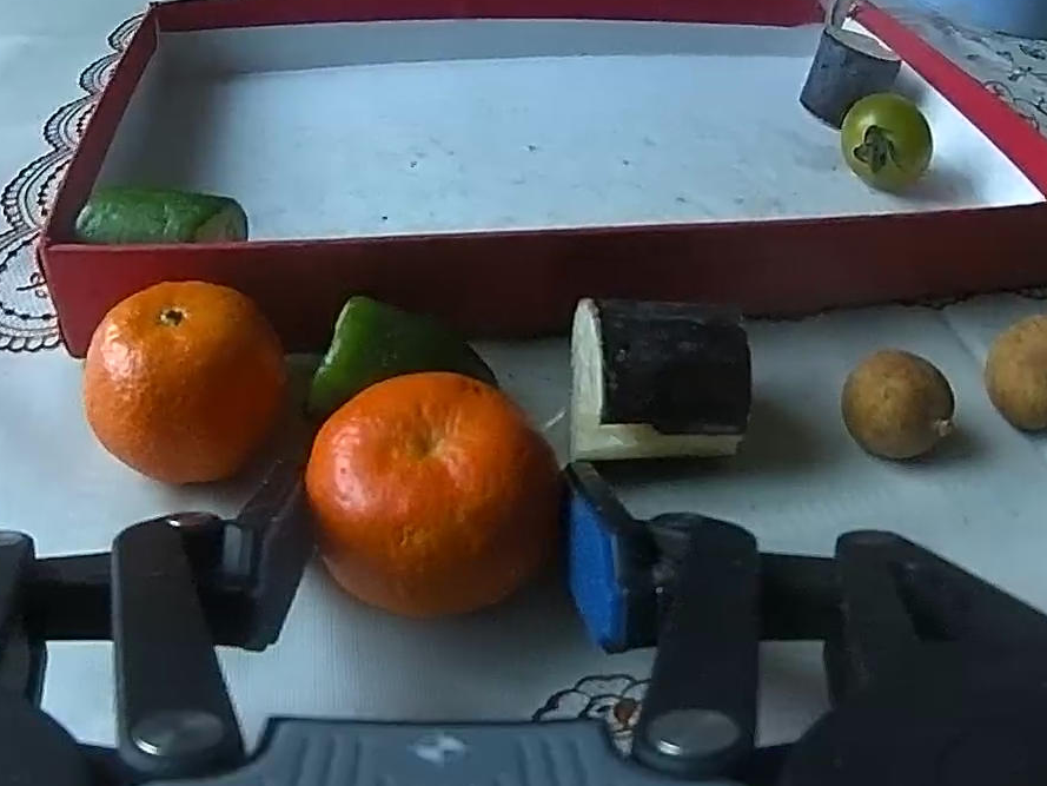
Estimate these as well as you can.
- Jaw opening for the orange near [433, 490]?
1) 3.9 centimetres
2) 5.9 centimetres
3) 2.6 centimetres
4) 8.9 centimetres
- 1) 3.9 centimetres
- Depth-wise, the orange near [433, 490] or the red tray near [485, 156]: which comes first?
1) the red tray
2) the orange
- 2) the orange
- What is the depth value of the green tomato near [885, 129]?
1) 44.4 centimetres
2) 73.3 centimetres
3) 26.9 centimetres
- 3) 26.9 centimetres
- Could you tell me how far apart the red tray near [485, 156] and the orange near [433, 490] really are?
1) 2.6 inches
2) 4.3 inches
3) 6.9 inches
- 3) 6.9 inches
